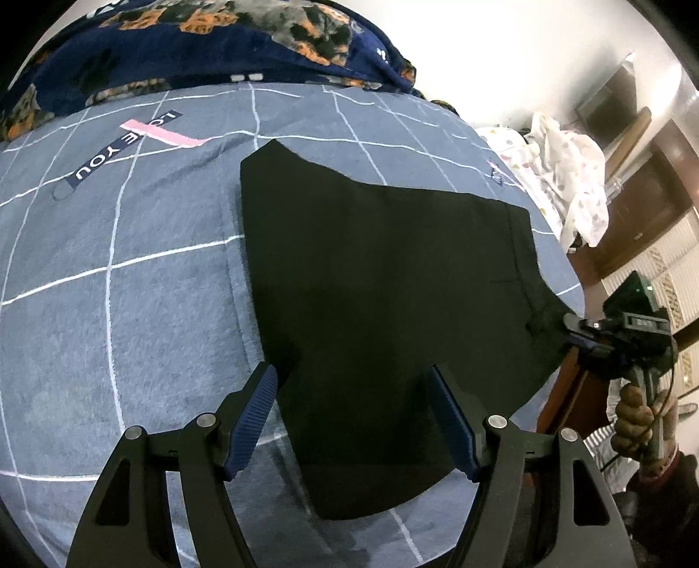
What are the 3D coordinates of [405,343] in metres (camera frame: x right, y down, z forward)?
(0.032, 0.027, 0.152)

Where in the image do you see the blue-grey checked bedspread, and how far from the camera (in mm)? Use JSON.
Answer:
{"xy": [131, 283], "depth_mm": 128}

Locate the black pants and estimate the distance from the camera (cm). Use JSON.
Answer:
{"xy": [385, 279], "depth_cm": 16.7}

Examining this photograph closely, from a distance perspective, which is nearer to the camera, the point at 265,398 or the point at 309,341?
the point at 265,398

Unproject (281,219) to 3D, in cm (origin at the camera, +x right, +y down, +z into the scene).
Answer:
(-4.6, -5.1, 17.0)

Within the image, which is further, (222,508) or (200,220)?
(200,220)

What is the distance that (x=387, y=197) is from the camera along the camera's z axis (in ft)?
0.66

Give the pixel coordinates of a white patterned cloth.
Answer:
[567,171]

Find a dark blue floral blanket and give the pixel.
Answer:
(210, 48)

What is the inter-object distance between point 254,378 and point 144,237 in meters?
0.13

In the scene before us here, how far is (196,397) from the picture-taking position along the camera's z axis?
121 mm

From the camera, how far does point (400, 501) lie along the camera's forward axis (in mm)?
120

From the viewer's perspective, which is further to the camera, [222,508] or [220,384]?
[220,384]

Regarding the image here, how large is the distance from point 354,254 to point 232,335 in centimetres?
9.0

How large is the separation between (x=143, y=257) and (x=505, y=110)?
1.19 metres

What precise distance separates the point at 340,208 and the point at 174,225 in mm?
120

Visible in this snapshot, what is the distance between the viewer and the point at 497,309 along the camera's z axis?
18.8 cm

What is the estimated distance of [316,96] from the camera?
1.007ft

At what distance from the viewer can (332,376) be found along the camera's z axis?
139 mm

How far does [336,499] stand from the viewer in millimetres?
116

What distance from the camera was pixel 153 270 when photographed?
0.14m
